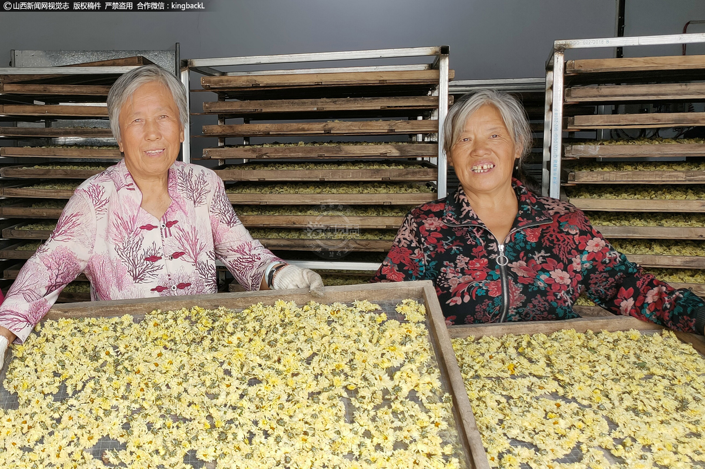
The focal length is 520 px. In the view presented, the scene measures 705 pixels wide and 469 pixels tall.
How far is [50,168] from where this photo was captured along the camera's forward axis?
12.4 ft

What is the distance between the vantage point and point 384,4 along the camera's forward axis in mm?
5766

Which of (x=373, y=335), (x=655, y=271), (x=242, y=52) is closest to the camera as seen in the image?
(x=373, y=335)

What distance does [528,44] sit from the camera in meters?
5.79

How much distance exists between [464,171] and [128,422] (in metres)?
1.47

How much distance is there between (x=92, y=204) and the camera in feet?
6.36

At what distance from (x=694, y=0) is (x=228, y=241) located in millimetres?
6038

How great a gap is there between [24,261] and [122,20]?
3155 mm

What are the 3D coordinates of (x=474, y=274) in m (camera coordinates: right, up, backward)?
(0.47, -0.15, -2.00)

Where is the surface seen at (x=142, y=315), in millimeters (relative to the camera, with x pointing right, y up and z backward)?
(-663, -257, -1645)

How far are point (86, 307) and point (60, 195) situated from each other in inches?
99.3

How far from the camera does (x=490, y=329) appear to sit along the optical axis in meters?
1.71

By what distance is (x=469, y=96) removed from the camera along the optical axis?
2076mm

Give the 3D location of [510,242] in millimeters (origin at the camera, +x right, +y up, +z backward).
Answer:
(609, -31, -2010)

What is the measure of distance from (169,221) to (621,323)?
5.54ft

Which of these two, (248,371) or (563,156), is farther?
(563,156)

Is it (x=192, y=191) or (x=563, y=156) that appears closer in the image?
(x=192, y=191)

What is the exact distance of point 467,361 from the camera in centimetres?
153

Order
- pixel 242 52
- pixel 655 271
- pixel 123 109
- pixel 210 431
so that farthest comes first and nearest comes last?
1. pixel 242 52
2. pixel 655 271
3. pixel 123 109
4. pixel 210 431

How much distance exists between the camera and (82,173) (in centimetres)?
372

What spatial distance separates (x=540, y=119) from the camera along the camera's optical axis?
465 cm

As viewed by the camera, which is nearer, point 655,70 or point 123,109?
point 123,109

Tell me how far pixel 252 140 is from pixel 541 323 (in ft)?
17.0
